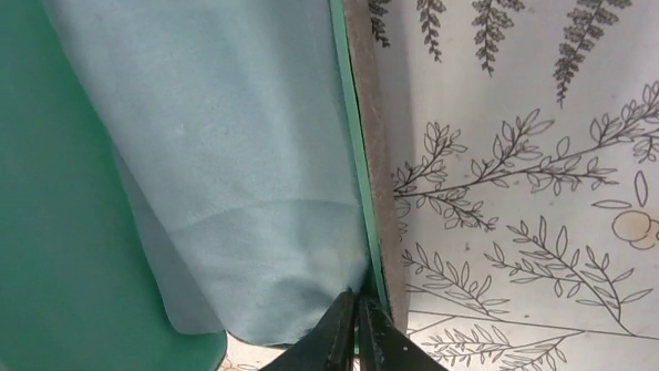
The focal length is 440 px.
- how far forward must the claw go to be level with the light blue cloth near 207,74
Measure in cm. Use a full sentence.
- The light blue cloth near 207,74 lies ahead of the gripper tips, along the gripper axis, by 2.9 centimetres.
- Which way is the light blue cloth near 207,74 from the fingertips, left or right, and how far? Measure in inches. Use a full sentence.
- Seen from the wrist camera, the light blue cloth near 207,74 is offset from the fingertips by 1.5 inches to the left.
